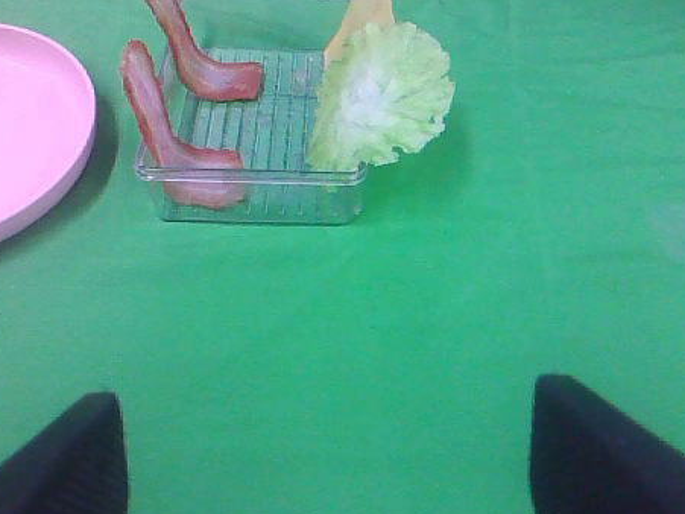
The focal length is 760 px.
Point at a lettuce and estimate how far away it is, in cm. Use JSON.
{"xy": [383, 96], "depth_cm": 44.6}
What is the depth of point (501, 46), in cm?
57.2
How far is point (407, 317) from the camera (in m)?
0.42
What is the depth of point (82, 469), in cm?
9.9
